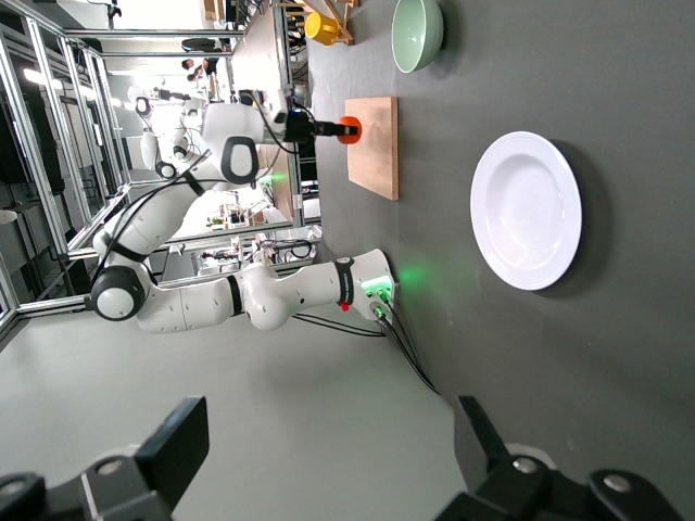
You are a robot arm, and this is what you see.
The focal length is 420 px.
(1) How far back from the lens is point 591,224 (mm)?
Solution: Roughly 511 millimeters.
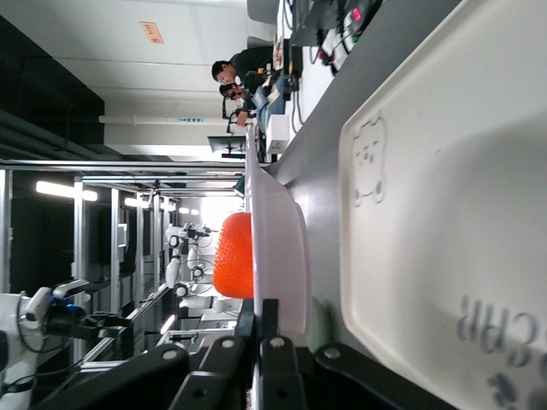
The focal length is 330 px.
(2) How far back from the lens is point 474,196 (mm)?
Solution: Roughly 201 millimeters.
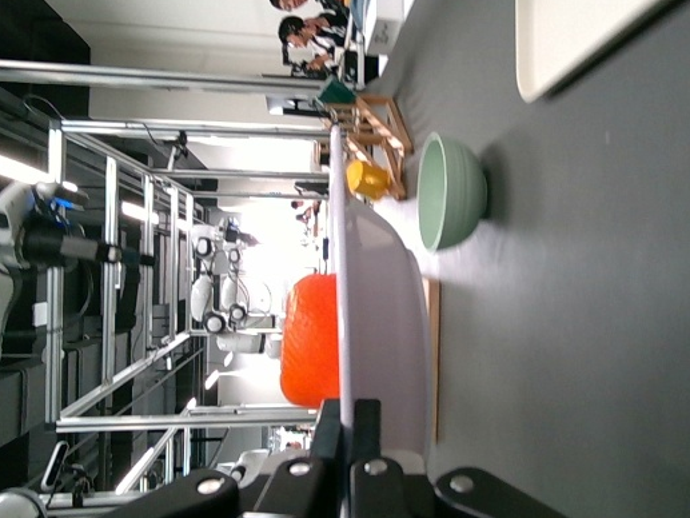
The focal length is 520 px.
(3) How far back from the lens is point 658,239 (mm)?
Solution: Roughly 277 millimeters.
